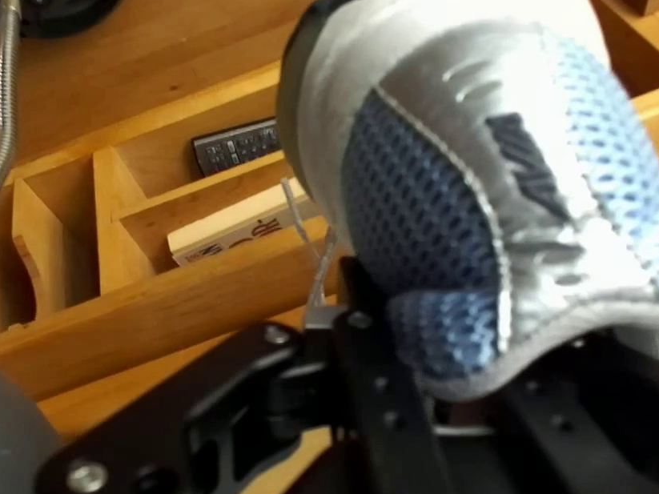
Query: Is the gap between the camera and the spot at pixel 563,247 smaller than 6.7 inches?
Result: yes
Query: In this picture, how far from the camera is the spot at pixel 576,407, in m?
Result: 0.098 metres
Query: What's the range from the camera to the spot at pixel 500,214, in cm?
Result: 10.5 centimetres
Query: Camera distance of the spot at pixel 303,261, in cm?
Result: 30.8 centimetres
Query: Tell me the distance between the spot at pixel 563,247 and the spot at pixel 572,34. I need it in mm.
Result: 47 millimetres
